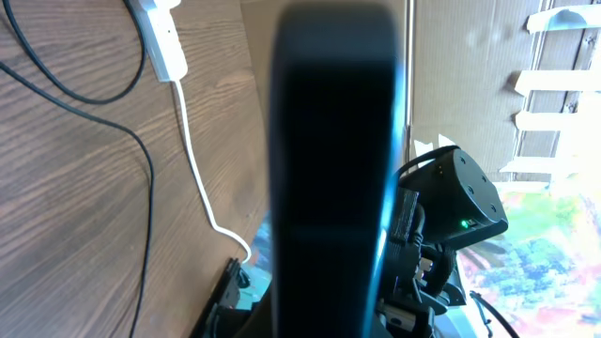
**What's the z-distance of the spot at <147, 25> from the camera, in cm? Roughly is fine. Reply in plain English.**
Relative to the camera, the spot at <147, 25> sits at a depth of 44 cm.

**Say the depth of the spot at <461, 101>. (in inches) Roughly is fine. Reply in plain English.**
The spot at <461, 101> is at a depth of 34 in.

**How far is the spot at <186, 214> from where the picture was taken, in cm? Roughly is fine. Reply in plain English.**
The spot at <186, 214> is at a depth of 55 cm.

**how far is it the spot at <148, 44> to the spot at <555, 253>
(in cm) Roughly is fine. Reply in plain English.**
The distance separating the spot at <148, 44> and the spot at <555, 253> is roughly 136 cm.

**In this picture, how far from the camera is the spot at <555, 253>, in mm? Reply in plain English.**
In this image, the depth of the spot at <555, 253> is roughly 1055 mm.

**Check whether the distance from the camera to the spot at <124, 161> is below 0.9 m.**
yes

